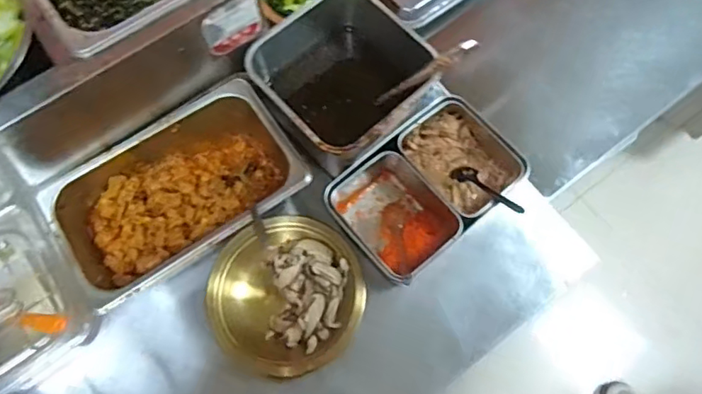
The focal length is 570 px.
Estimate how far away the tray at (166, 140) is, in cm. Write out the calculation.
Opposite edges: (72, 258), (284, 133)
Real span: about 28.9 cm
Span in the image = sqrt((284 - 72)^2 + (258 - 133)^2) = 246 px
Distance = focal length * real span / span in the image = 570 * 28.9 / 246 = 67.0 cm
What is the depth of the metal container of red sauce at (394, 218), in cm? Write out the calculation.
Opposite edges: (350, 168), (433, 258)
Real span: about 15.0 cm
Span in the image = sqrt((433 - 350)^2 + (258 - 168)^2) = 122 px
Distance = focal length * real span / span in the image = 570 * 15.0 / 122 = 70.1 cm
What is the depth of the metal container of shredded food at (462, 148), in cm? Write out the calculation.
Opposite edges: (422, 111), (503, 196)
Real span: about 14.8 cm
Span in the image = sqrt((503 - 422)^2 + (196 - 111)^2) = 117 px
Distance = focal length * real span / span in the image = 570 * 14.8 / 117 = 72.1 cm
